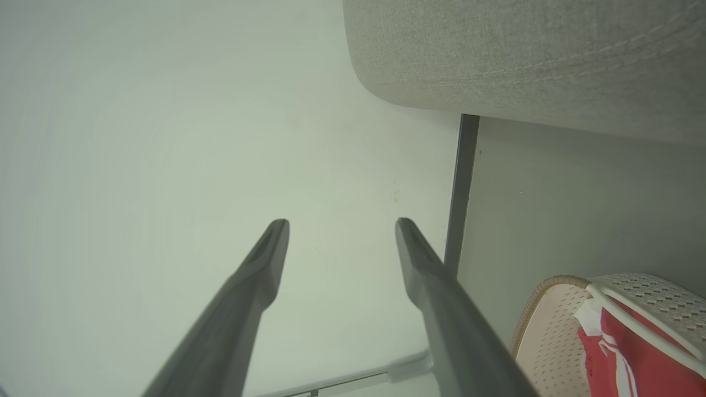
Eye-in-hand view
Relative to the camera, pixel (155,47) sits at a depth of 43.7 cm.
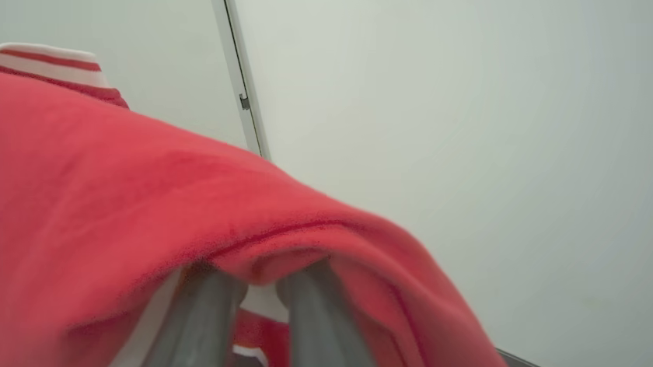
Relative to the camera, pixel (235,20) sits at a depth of 76.8 cm.
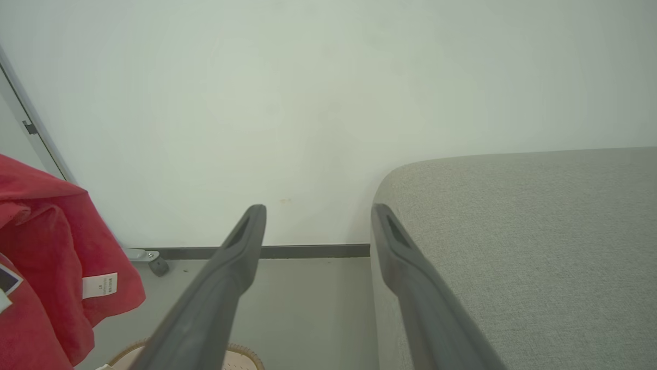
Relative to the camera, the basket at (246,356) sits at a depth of 42.6 cm.
